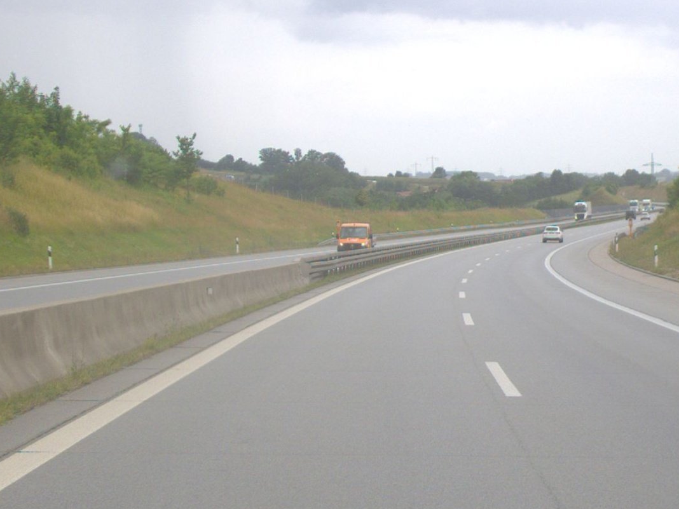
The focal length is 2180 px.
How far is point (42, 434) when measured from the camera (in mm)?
16687

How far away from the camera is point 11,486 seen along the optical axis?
43.9ft

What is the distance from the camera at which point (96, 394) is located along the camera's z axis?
69.1 feet

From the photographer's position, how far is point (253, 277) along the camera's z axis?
45.7m

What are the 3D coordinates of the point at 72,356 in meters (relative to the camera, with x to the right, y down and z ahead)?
(-2.81, 1.06, 23.09)

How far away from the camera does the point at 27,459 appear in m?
14.9

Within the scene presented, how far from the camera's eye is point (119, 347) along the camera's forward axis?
26022mm

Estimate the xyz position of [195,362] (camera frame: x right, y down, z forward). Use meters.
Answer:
(-1.71, 1.27, 25.94)

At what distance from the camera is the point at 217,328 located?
34.3 meters

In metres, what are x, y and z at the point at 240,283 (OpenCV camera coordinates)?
(-1.96, 0.57, 42.92)

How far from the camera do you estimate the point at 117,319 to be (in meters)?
26.9

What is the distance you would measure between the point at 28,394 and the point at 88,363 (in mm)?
3820

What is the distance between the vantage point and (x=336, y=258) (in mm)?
71297
